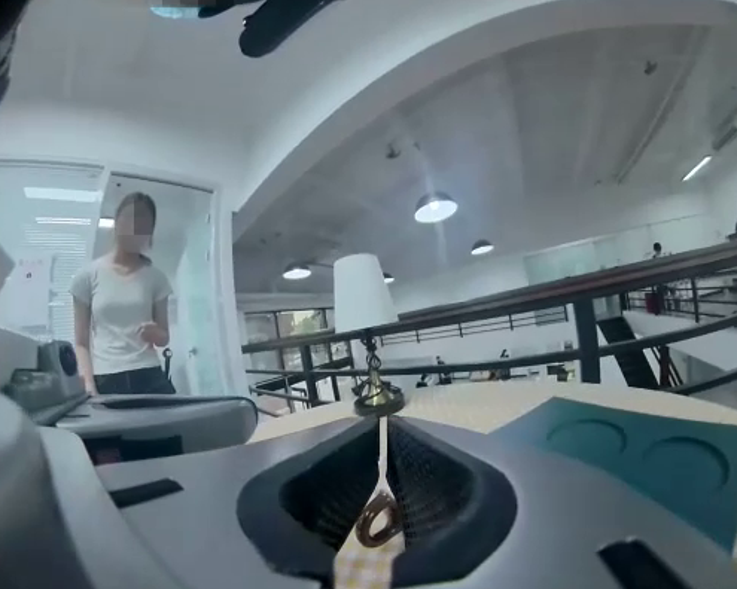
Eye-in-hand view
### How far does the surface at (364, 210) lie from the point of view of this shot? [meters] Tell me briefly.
Close to 4.6 m.

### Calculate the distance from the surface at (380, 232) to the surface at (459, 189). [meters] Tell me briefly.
That's roughly 2.2 m.

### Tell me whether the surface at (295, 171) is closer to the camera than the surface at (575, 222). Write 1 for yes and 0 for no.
1

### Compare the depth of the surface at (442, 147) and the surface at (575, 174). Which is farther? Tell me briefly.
The surface at (575, 174) is deeper.

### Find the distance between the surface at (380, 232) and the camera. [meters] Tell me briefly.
Around 5.7 m.

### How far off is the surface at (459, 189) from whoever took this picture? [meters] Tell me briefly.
The depth is 4.3 m.

